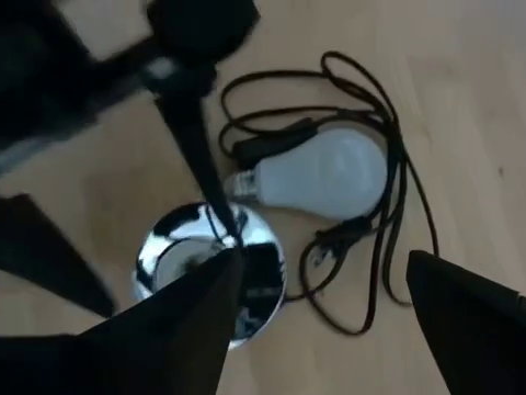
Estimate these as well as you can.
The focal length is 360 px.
Input: how far is the hand from the lightbulb at 326,172 at the finger tips
(in metres) Format: JSON
Output: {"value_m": 0.15}
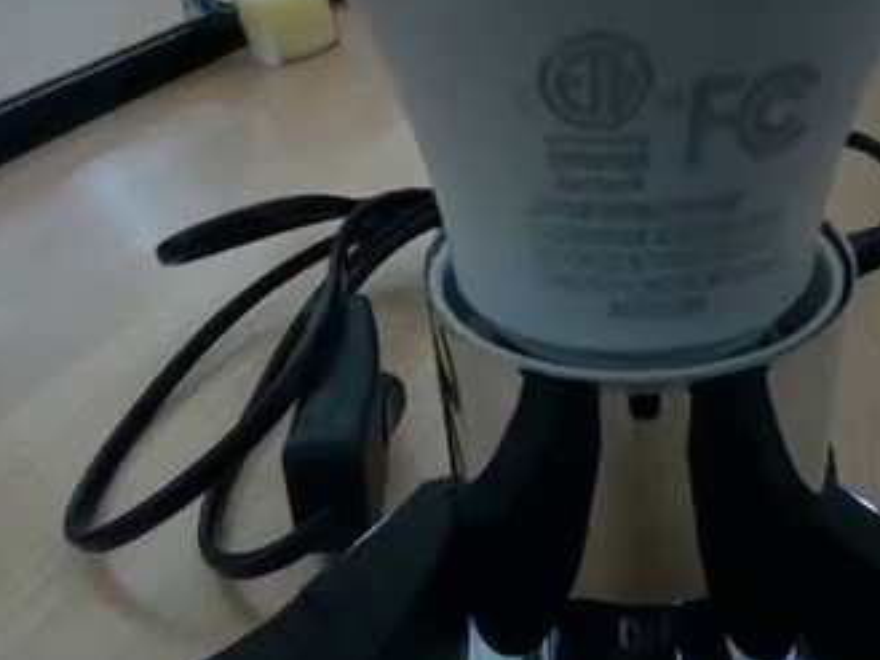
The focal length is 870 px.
Input: how far is the hand from the chrome socket at 629,514 at the finger tips
(in metres) Format: JSON
Output: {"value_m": 0.03}
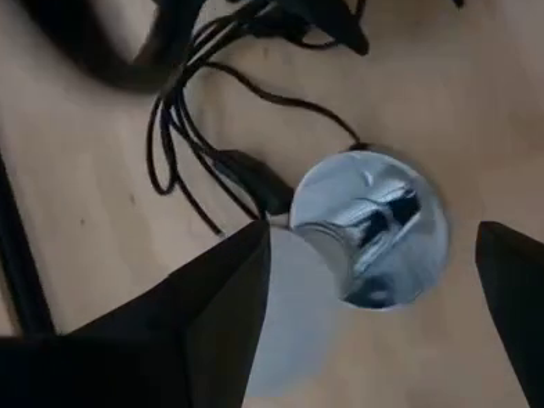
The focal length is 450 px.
Input: how far is the hand from the disc at 371,231 at the finger tips
(in metres) Format: JSON
Output: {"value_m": 0.15}
